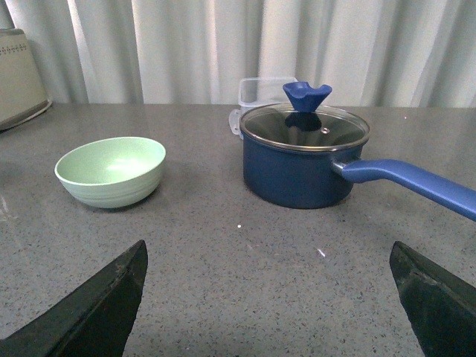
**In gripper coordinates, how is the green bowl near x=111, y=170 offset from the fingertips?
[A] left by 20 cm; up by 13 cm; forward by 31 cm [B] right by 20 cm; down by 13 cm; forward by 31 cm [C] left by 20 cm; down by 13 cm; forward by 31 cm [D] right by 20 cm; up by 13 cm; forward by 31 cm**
[C] left by 20 cm; down by 13 cm; forward by 31 cm

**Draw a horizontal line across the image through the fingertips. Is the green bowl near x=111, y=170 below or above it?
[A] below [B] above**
[B] above

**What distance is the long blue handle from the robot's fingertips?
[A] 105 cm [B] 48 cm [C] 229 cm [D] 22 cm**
[D] 22 cm

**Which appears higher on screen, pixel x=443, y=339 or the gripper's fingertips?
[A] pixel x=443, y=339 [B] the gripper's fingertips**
[B] the gripper's fingertips

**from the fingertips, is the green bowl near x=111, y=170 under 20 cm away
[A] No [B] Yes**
[A] No

